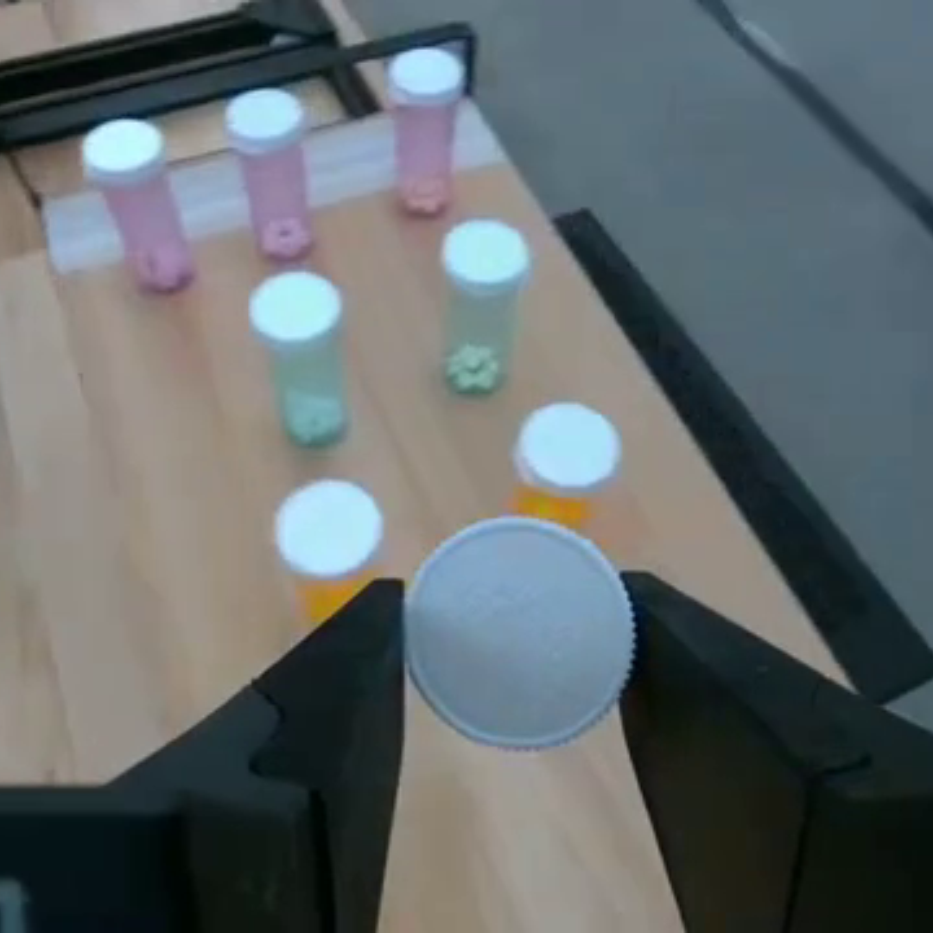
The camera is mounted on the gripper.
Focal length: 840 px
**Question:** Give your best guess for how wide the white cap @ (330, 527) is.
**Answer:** 2.6 centimeters

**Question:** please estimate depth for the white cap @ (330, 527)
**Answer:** 21.0 centimeters

